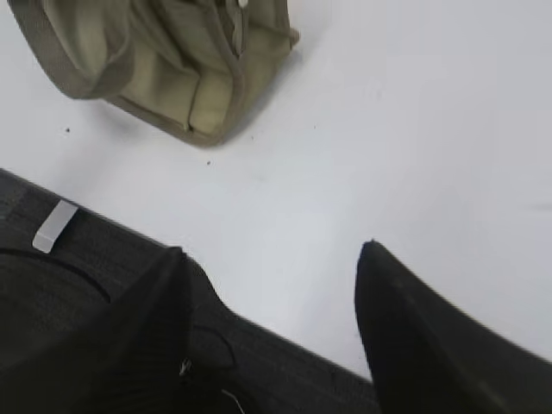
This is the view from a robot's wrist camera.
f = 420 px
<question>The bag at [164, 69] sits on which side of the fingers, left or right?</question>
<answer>left</answer>
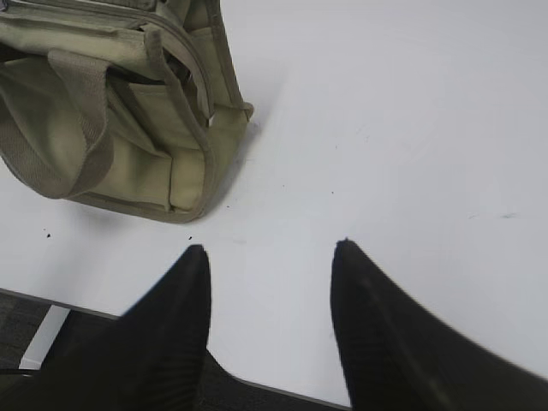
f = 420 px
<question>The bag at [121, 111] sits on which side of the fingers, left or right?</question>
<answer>left</answer>
